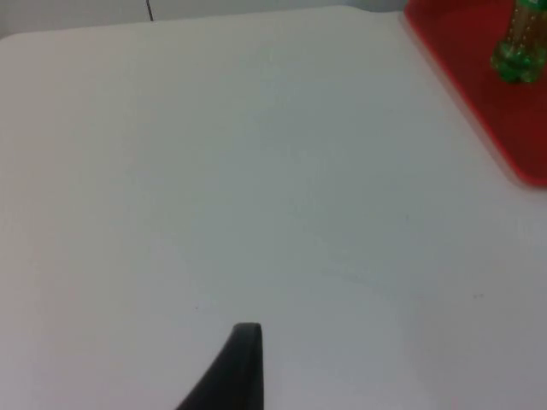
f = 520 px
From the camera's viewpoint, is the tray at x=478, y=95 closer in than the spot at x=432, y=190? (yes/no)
no

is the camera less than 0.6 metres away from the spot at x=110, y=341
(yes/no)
yes

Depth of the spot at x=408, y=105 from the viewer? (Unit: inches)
23.3 inches

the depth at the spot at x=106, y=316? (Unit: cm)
42.8 centimetres

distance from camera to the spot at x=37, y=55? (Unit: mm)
662 millimetres

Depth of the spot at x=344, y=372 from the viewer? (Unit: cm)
39.5 centimetres

